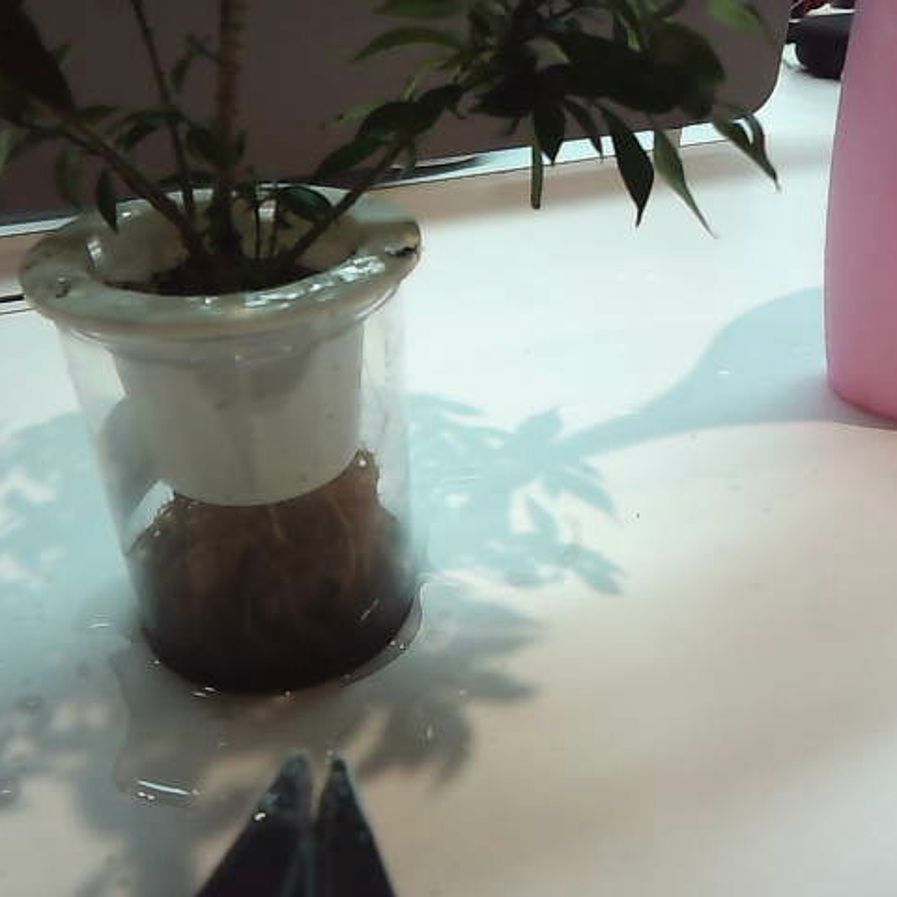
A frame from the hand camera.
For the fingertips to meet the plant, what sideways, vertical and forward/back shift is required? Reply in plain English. In the end effector's own frame, reaching the plant takes a move of 2 in right, 2 in up and 6 in forward.
